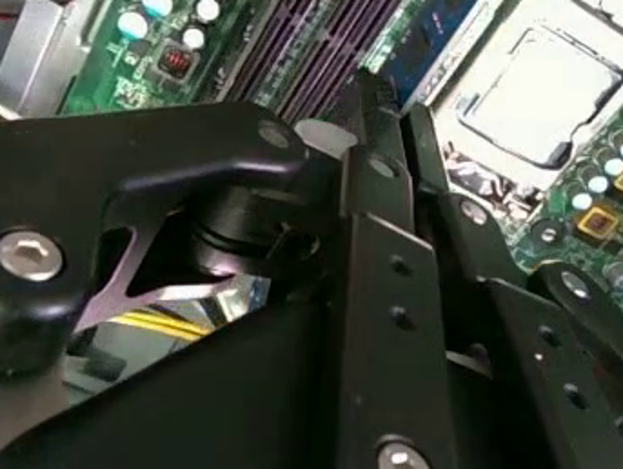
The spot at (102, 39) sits 201mm from the camera.
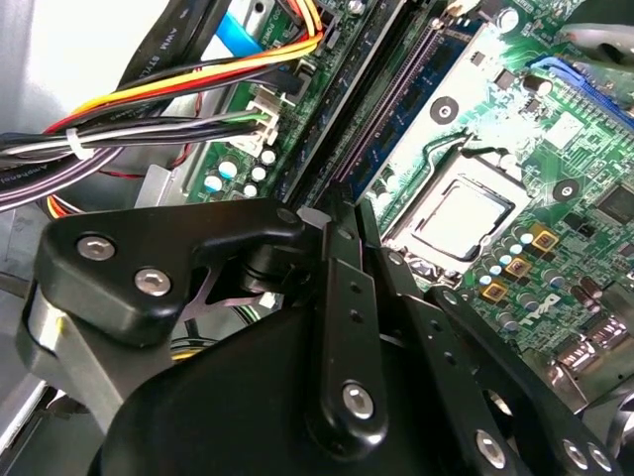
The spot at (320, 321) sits 81mm from the camera.
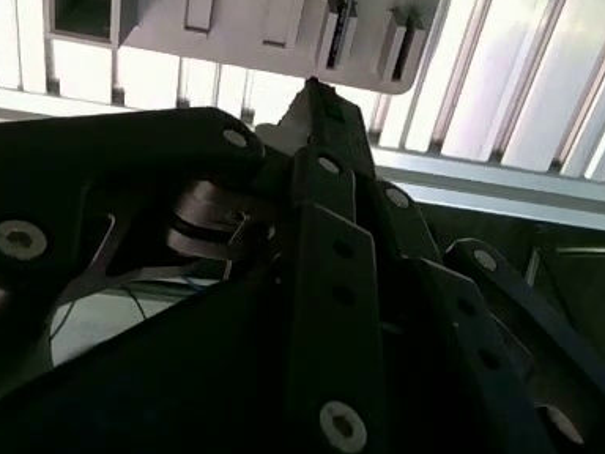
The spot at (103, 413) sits 63mm from the camera.
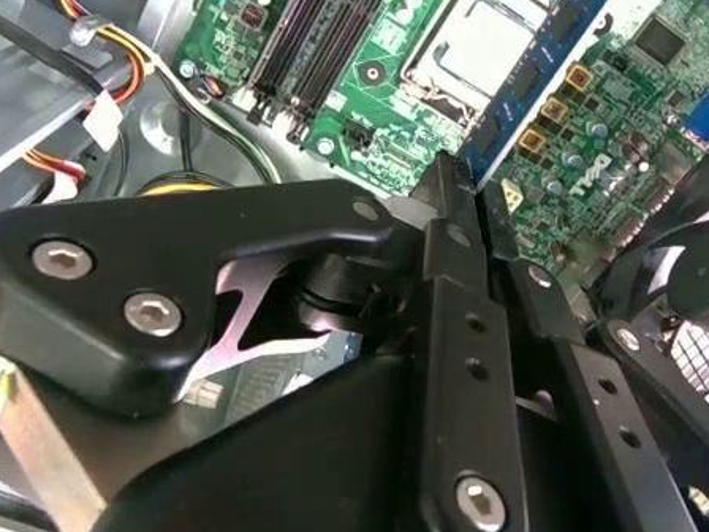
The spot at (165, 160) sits 330mm from the camera.
